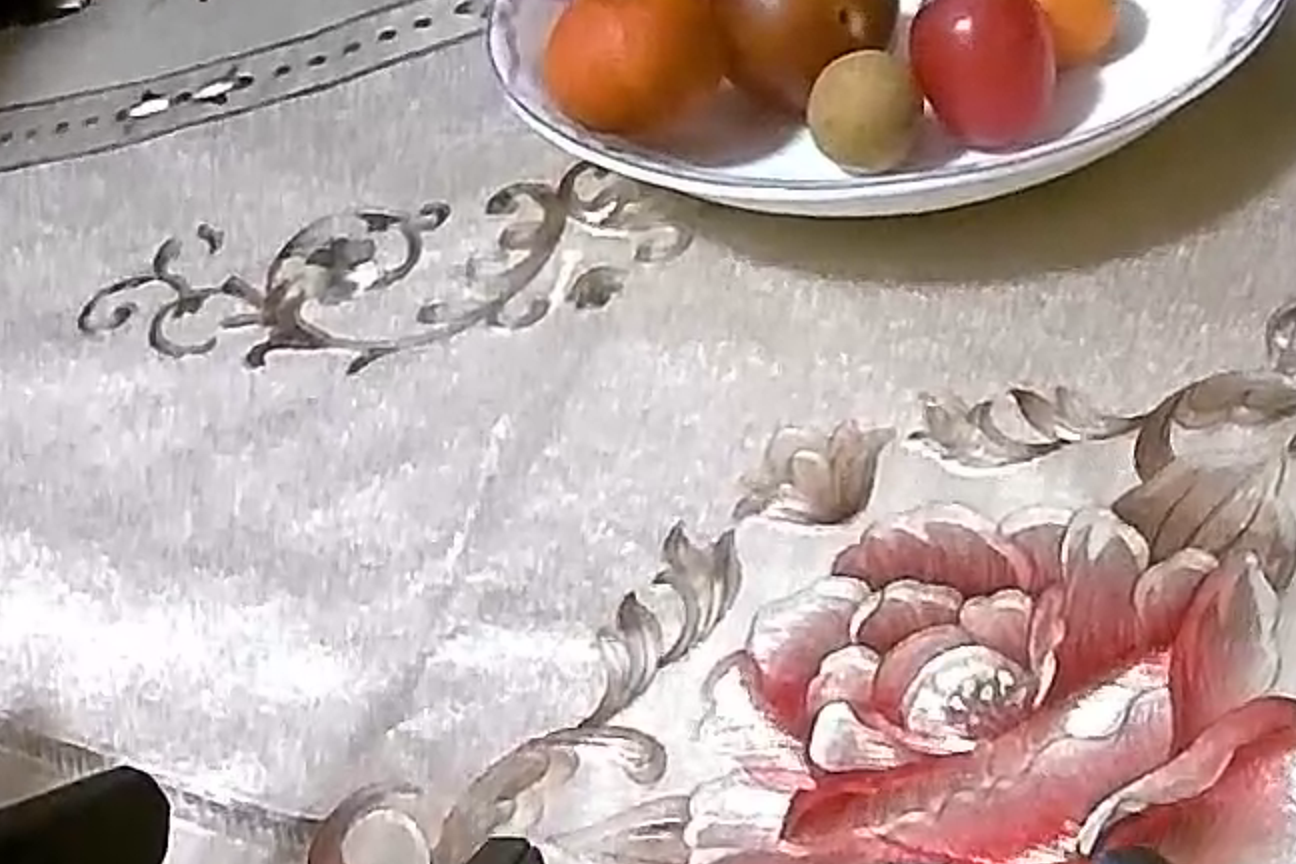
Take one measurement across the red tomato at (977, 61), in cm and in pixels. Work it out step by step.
Actual size ≈ 3.0 cm
Edges: (908, 46), (1054, 79)
Apparent size = √((1054 − 908)² + (79 − 46)²) = 150 px
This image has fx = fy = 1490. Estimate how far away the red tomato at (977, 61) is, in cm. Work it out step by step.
Distance from the camera = focal length × actual size / apparent size = 1490 × 3.0 / 150 = 29.8 cm
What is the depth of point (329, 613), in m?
0.256
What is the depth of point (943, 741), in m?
0.223
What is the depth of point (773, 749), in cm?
22.7
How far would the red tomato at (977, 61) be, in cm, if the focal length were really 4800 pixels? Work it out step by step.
Distance from the camera = focal length × actual size / apparent size = 4800 × 3.0 / 150 = 96.0 cm
